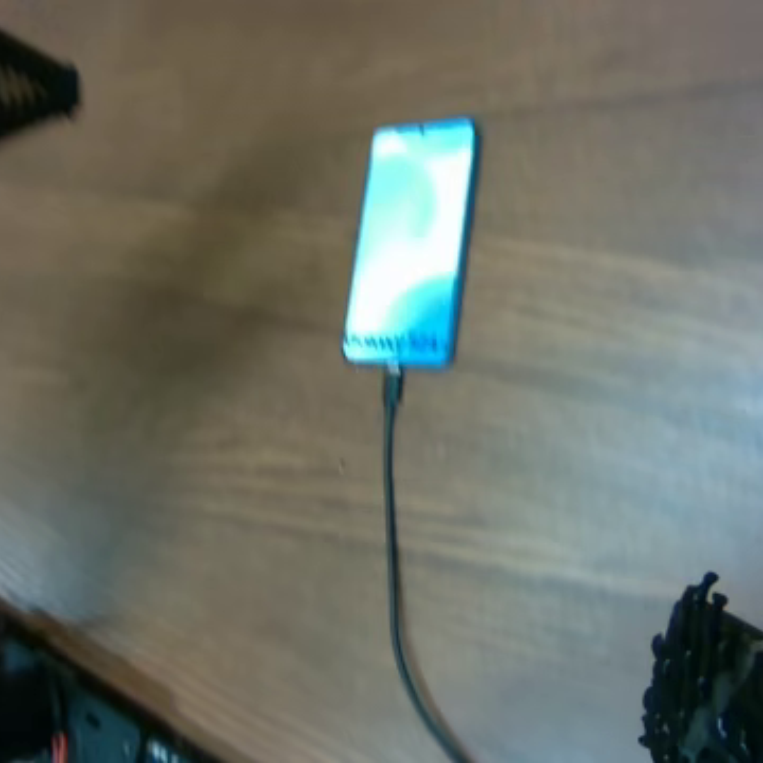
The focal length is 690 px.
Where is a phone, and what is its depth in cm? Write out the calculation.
Position in the image: (420, 168)
Edge pixels: (396, 366), (426, 124)
Span in pixels = √((426 − 396)² + (366 − 124)²) = 244 px
Real span ≈ 16.0 cm
Distance = focal length × real span / span in pixels = 690 × 16.0 / 244 = 45.2 cm
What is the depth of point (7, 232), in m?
0.676
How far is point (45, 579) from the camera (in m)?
0.565
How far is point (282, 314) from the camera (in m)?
0.488
